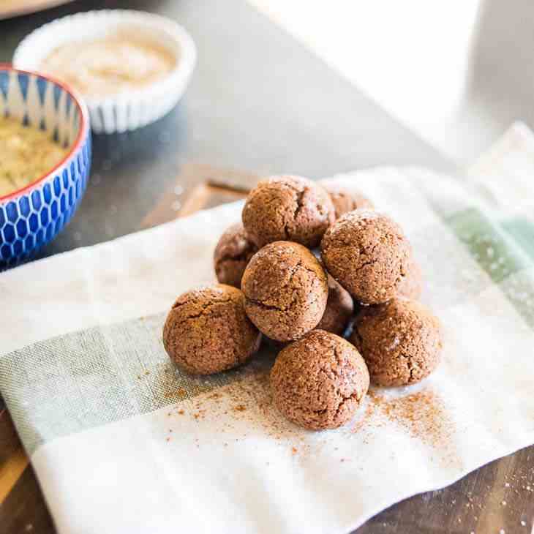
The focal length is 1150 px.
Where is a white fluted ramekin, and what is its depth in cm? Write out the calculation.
Position in the image: (129, 100)
Edge pixels: (26, 36), (186, 85)
Apparent size = √((186 − 26)² + (85 − 36)²) = 167 px
Real size ≈ 8.7 cm
Depth = focal length × real size ÷ apparent size = 1150 × 8.7 ÷ 167 = 59.9 cm
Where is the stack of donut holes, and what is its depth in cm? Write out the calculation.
Position in the image: (310, 301)
Edge pixels: (181, 295), (440, 330)
Apparent size = √((440 − 181)² + (330 − 295)²) = 261 px
Real size ≈ 9.9 cm
Depth = focal length × real size ÷ apparent size = 1150 × 9.9 ÷ 261 = 43.6 cm
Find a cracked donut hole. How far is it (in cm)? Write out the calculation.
Position in the image: (319, 381)
Edge pixels: (290, 420), (348, 342)
Apparent size = √((348 − 290)² + (420 − 342)²) = 97 px
Real size ≈ 3.6 cm
Depth = focal length × real size ÷ apparent size = 1150 × 3.6 ÷ 97 = 42.7 cm
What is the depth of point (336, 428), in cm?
42.9
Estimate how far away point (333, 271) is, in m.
0.432
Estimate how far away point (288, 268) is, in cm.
42.2
